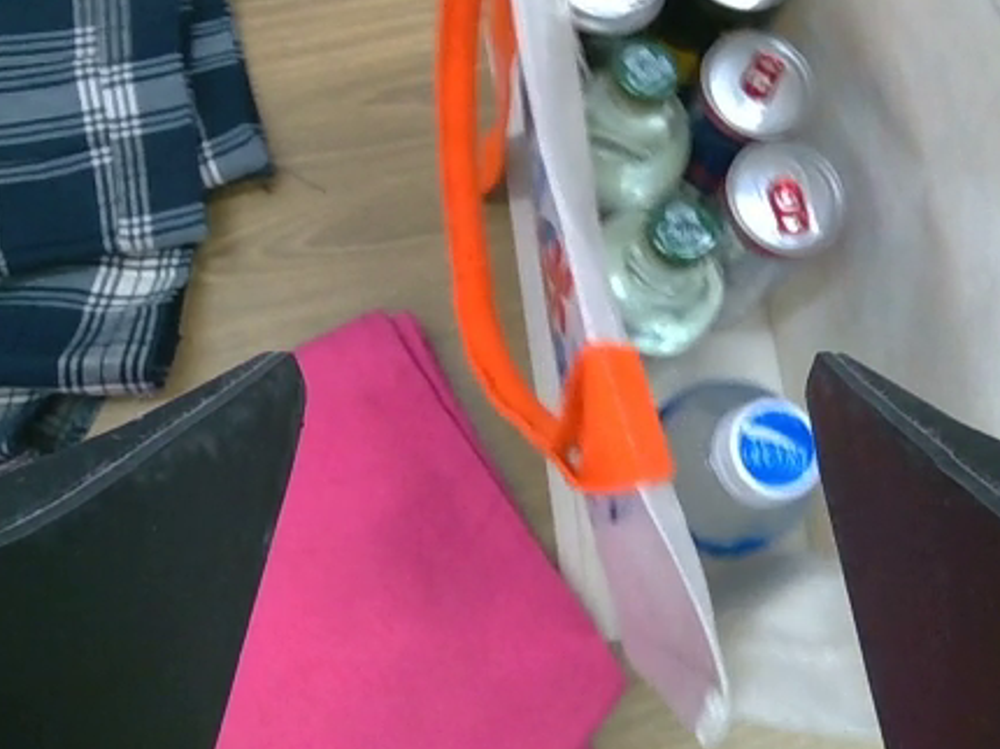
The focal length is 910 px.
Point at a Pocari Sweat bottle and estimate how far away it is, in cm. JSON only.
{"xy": [740, 440], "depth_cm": 27.7}
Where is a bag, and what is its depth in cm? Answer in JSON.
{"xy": [994, 277], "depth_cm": 33.0}
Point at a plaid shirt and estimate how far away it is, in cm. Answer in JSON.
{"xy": [50, 108], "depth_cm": 45.2}
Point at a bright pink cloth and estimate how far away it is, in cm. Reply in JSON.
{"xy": [426, 668], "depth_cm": 41.4}
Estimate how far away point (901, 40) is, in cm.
36.7
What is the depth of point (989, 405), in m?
0.320
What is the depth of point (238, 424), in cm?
12.3
